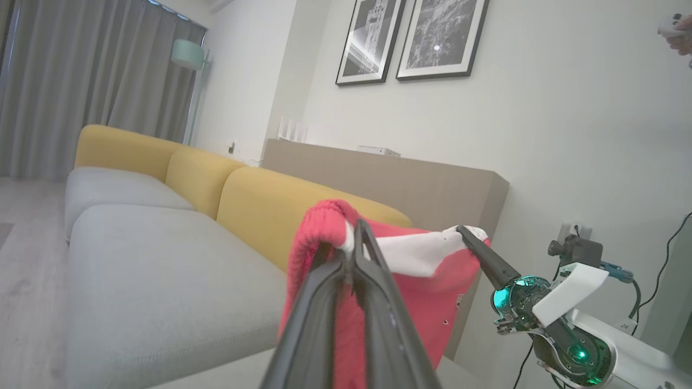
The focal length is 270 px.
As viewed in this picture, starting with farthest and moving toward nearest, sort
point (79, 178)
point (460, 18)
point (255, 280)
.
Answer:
point (79, 178) → point (460, 18) → point (255, 280)

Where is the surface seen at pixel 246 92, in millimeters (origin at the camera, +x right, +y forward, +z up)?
(-830, 2181, 959)

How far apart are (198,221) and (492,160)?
4.460ft

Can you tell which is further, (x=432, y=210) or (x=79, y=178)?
(x=79, y=178)

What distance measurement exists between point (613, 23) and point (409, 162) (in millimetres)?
866

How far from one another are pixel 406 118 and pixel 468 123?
0.340m

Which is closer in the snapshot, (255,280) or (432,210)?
(255,280)

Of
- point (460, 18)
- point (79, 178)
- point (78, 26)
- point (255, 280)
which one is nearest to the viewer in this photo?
point (255, 280)

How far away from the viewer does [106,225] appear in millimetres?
944

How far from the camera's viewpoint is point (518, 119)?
1057mm

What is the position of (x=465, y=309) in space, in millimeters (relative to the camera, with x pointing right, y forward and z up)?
(482, 1058, -415)

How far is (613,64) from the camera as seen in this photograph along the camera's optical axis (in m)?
0.864

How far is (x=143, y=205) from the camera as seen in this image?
126.9 centimetres

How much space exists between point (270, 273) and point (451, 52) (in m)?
1.276

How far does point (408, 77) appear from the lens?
1405 mm

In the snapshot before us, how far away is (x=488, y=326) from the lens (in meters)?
1.050

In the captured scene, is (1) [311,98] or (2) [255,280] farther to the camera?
(1) [311,98]

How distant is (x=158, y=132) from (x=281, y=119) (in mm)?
2016

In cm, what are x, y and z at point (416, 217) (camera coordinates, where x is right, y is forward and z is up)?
(27.7, 104.2, -4.1)

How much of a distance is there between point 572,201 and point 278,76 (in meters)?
1.832

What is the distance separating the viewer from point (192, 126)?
303.4cm

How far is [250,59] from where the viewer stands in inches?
86.33

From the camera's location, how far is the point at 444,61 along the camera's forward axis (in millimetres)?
1265
